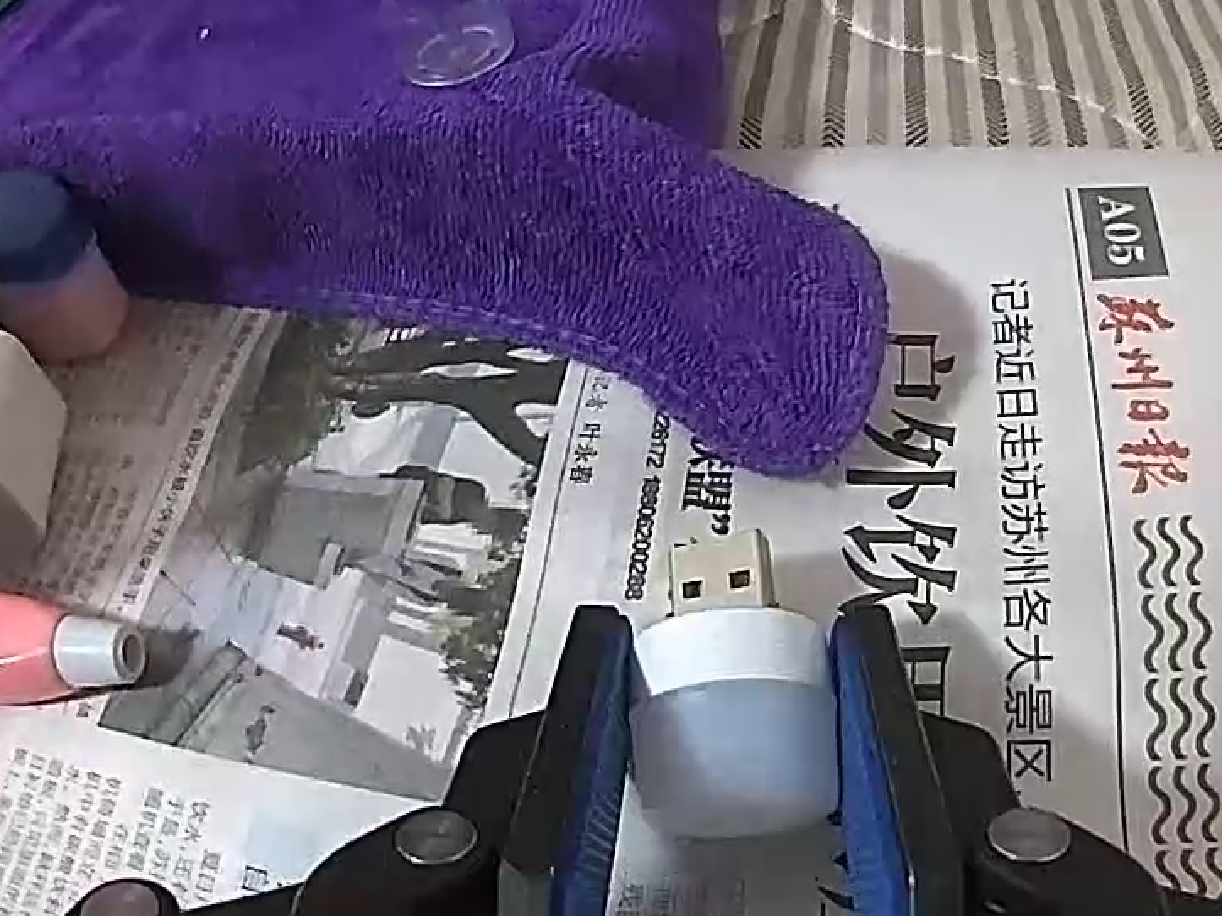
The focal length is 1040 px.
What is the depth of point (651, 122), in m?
0.142
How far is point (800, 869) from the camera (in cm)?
11.0
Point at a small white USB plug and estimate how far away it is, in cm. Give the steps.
Position in the image: (732, 714)
Opposite edges: (636, 688), (829, 682)
Size in pixels = sqrt((829 - 636)^2 + (688 - 682)^2) = 193 px
Actual size: about 2.1 cm
Depth = focal length * actual size / size in pixels = 1040 * 2.1 / 193 = 11.3 cm
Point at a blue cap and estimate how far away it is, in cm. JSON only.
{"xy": [27, 256], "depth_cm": 15.1}
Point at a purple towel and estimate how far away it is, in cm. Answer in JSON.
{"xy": [305, 139], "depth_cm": 15.1}
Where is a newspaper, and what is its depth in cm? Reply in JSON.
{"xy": [1048, 408], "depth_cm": 14.6}
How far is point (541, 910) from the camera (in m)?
0.074
